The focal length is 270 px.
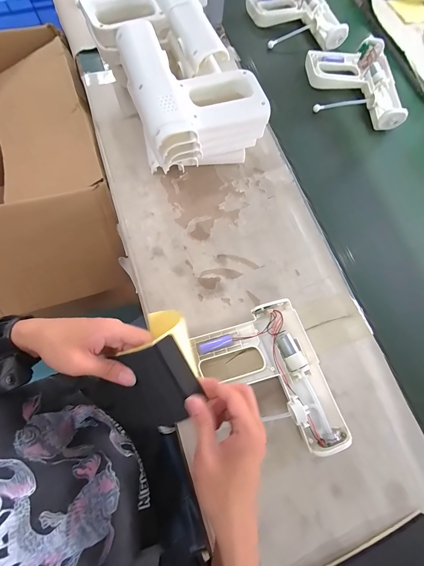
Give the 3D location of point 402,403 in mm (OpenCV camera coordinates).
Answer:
(296, 186, 414)

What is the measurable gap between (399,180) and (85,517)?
0.859 meters

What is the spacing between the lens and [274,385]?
41.2 centimetres

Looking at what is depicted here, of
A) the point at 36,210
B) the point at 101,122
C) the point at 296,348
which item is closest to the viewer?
the point at 296,348

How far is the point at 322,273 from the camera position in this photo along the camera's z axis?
0.467 m

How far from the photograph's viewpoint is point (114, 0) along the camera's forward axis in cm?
43.5

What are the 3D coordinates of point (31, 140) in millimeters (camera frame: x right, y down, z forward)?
(-394, -311, 582)

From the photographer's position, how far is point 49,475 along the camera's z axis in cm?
25.7

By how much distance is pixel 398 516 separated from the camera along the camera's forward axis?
0.366 metres

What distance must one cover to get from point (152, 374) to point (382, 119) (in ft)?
2.329

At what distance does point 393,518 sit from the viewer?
366 millimetres

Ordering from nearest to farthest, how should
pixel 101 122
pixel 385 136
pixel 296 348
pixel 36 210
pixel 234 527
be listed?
pixel 234 527, pixel 296 348, pixel 36 210, pixel 101 122, pixel 385 136

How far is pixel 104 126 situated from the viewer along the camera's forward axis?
536 mm

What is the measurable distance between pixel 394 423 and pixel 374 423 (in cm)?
3.4

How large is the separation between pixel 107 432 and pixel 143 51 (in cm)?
55.8

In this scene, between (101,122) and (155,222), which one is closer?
(155,222)

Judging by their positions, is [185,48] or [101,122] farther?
[101,122]

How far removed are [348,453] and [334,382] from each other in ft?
0.317

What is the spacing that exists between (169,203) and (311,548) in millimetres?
558

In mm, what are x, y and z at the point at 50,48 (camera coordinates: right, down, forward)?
(-376, -544, 622)

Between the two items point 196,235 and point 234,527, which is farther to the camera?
point 196,235

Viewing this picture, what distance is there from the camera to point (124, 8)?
0.443 meters

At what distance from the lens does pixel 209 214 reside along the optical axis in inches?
19.36
